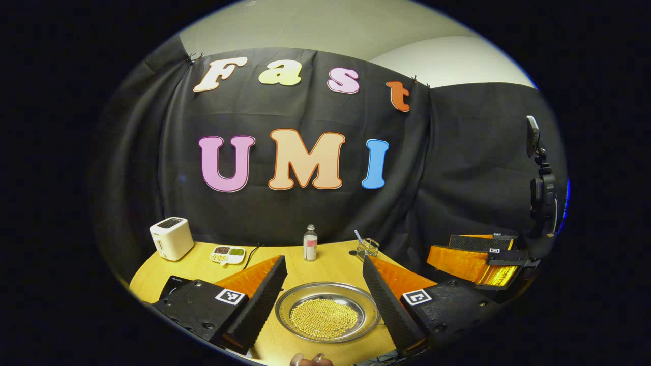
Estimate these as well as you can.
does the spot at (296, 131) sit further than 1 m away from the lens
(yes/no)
no
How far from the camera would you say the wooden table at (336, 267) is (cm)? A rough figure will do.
Around 58 cm.
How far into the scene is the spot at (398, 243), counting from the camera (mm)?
Looks like 933 mm.
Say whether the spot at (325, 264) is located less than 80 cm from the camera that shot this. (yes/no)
yes
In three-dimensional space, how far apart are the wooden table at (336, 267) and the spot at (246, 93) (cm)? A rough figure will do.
Roughly 97 cm.
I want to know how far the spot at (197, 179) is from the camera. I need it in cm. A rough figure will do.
It's about 62 cm away.
